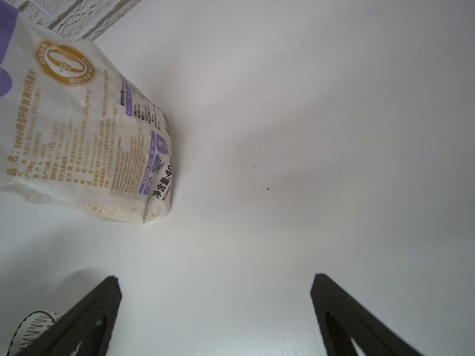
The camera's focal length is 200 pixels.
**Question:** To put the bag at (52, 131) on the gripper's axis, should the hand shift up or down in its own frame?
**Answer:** up

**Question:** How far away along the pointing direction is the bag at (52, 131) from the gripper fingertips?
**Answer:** 9.2 cm

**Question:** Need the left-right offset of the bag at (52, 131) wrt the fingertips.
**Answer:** 13.2 cm left

